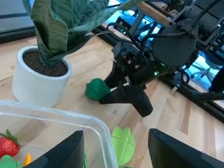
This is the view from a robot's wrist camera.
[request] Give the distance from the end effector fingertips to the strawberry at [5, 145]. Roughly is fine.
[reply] 187 millimeters
